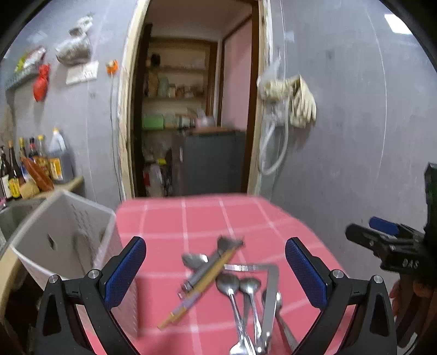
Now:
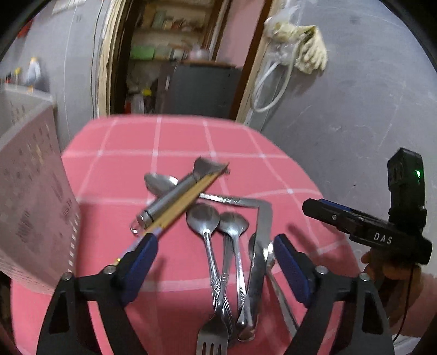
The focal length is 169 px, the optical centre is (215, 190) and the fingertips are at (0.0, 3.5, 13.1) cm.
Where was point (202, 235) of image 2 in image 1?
[228, 295]
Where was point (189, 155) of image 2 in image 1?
[212, 234]
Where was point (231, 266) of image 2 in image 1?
[249, 313]
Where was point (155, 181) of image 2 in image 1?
[190, 261]
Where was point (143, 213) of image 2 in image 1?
[186, 284]
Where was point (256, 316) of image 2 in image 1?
[268, 342]
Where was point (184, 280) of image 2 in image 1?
[217, 324]
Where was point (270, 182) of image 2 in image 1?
[278, 246]
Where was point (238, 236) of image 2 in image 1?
[254, 293]
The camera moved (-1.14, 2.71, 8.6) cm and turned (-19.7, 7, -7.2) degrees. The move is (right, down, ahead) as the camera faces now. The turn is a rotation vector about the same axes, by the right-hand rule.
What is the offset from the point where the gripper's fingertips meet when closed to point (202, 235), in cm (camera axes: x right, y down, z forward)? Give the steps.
In image 1: (228, 295)
Lens distortion: too large to triangulate
Depth by eye ~ 17.1 cm
Right of the camera ~ -1.5 cm
Down from the camera ~ 4.7 cm
Offset = (right, down, depth) - fingertips = (-1.5, 4.7, 17.1) - (0.0, 3.5, 13.1) = (-1.5, 1.2, 4.0) cm
Between the fingers? no
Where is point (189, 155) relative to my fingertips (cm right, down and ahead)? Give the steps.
In image 1: (212, 234)
Lens distortion: too large to triangulate
Depth by eye ~ 28.3 cm
Right of the camera ~ -4.5 cm
Down from the camera ~ -6.0 cm
Offset = (right, down, depth) - fingertips = (-4.5, -6.0, 28.3) - (0.0, 3.5, 13.1) = (-4.5, -9.5, 15.2) cm
Between the fingers? no
